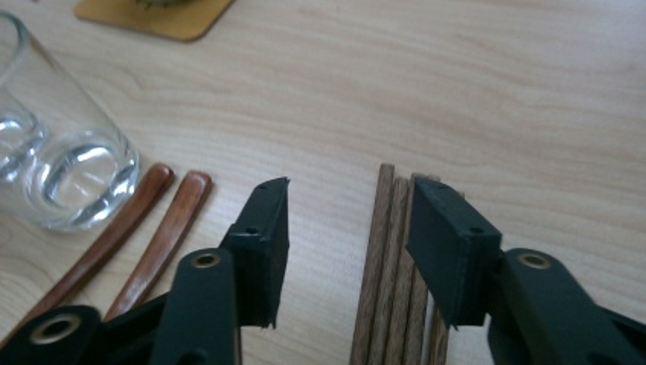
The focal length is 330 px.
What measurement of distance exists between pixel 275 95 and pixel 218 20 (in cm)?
9.8

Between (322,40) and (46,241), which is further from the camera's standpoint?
(322,40)

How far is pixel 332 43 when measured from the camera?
0.228m

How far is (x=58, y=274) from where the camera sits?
0.168 metres

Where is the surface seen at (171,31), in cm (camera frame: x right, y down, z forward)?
(-11.6, -11.6, 25.2)

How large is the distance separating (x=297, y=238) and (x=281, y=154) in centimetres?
5.2

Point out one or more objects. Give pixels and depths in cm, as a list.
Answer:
- wooden chopsticks (384, 259): 14.9 cm

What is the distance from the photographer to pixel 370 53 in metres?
0.218

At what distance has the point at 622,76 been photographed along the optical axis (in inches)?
7.29

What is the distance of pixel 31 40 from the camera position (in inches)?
5.09

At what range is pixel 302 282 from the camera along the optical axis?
0.498 feet

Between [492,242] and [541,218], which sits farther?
[541,218]

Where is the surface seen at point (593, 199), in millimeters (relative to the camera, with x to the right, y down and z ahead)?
(127, 8, 153)

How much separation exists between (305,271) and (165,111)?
143 millimetres

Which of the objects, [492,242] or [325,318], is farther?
[325,318]

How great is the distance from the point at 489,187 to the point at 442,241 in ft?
0.331

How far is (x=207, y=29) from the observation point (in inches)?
9.86

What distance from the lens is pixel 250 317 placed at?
7.7 cm
